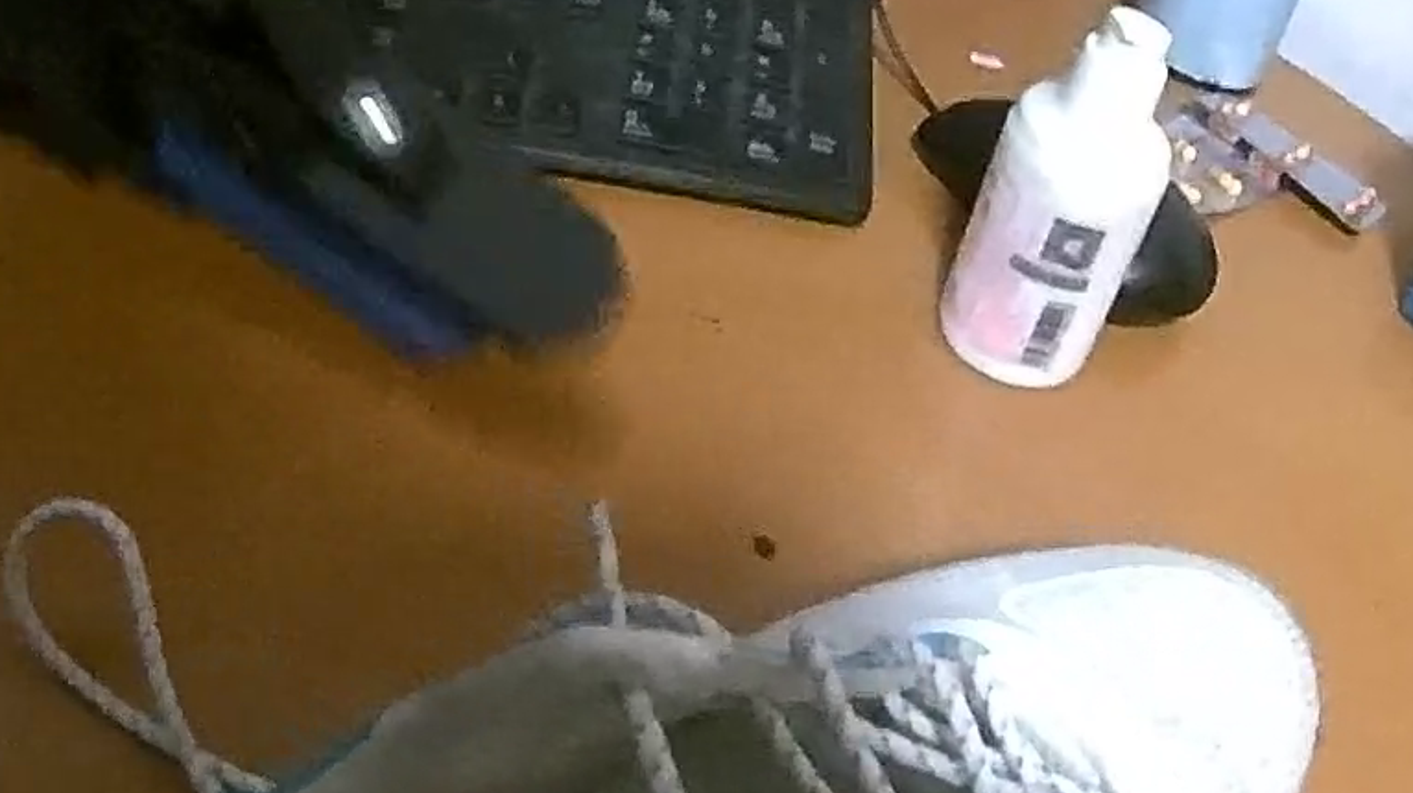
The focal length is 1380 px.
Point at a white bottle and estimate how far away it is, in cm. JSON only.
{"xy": [1085, 163], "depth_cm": 33.4}
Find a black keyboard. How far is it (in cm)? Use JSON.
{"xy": [674, 63], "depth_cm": 42.6}
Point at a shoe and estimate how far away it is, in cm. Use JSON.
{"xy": [1085, 720], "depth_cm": 23.2}
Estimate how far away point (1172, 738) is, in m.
0.239
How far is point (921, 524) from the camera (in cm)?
34.7
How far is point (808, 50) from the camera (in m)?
0.441
